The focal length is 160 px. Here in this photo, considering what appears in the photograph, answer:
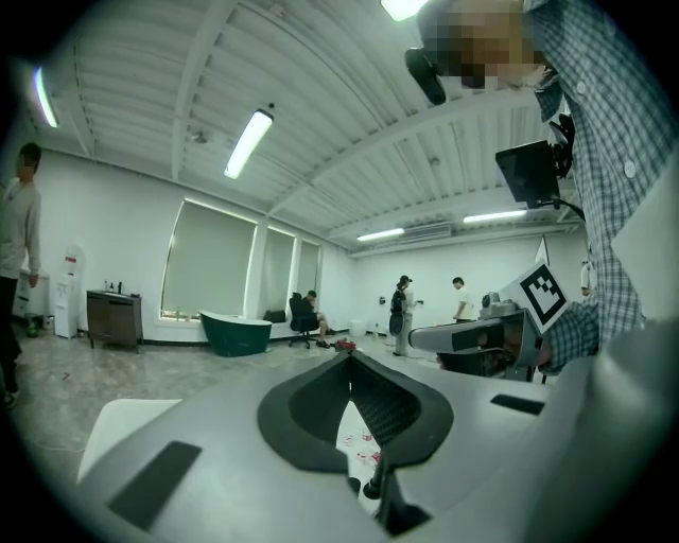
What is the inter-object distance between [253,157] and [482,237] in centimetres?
452.3

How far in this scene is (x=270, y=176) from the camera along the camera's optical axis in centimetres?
222.4

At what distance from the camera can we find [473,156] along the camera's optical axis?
1.465 metres

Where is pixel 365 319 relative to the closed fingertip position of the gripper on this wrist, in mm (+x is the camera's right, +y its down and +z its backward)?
(714, 1416, -4571)

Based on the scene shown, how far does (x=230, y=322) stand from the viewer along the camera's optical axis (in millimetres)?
2029

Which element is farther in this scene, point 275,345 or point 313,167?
point 275,345

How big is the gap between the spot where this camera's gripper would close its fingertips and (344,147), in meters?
2.303

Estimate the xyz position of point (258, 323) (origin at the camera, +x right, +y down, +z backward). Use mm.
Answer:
(-1370, 874, -2401)

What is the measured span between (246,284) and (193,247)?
3.966 feet

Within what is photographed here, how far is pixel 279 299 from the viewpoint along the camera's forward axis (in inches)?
134.33

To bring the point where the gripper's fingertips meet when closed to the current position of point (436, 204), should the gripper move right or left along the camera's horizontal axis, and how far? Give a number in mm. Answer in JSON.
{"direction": "right", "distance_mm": 1689}

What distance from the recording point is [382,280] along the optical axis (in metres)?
4.542

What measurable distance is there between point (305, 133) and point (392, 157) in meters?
1.145

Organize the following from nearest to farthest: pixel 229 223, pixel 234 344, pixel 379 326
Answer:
pixel 234 344 < pixel 229 223 < pixel 379 326

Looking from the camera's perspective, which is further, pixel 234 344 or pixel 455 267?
pixel 455 267

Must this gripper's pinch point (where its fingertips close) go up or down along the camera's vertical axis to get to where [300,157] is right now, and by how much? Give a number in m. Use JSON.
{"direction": "up", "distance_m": 1.618}

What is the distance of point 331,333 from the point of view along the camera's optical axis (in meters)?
3.451

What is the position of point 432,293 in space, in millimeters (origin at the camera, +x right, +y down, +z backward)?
(2264, 554, -3670)

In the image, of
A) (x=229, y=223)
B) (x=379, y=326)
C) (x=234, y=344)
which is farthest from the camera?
(x=379, y=326)

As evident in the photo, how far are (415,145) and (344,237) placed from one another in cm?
300.1

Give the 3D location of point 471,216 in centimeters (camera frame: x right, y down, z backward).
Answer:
(226.6, -94.8, -226.6)

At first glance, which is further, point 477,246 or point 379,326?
point 379,326

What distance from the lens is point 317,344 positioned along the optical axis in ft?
10.253

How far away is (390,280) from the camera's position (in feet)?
14.396

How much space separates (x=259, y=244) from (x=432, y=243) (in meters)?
3.921

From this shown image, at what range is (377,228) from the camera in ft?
12.146

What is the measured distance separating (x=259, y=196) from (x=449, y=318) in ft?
16.183
